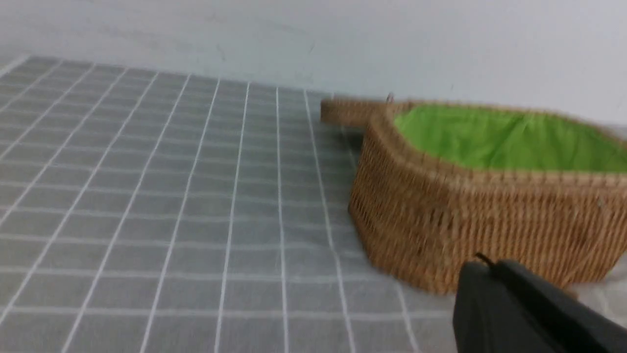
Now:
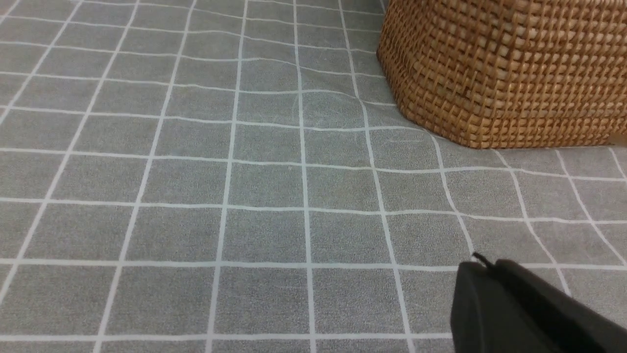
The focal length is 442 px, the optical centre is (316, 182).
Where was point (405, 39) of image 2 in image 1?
[369, 206]
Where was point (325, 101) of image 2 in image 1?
[303, 255]
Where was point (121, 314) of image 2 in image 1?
out of view
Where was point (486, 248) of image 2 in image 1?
out of view
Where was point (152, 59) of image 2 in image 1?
[156, 221]
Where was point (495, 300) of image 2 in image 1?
on the gripper
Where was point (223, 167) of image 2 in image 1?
[214, 322]
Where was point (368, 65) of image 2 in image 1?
[340, 219]
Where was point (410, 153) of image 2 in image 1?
[377, 303]
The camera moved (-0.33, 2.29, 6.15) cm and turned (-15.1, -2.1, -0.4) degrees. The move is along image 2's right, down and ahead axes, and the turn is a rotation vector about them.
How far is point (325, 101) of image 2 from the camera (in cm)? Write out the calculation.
Match in image 1: (303, 255)
Lens distortion: small
With the camera's turn undone = (303, 255) rotated by (15.1, 2.1, 0.4) degrees = (319, 138)
Disparity in y = 138 - 101 = 37 px
Pixels from centre = 138 - 182 = -44 px
Depth = (focal length * move down - pixels from centre * move ahead) / disparity = (442 * 2.29 - (-44) * 6.15) / 37 = (1012.18 - (-270.6)) / 37 = 1282.78 / 37 = 34.7 cm
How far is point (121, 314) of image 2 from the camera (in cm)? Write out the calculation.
Match in image 1: out of view, so can't triangulate
Depth by eye: about 20.3 cm
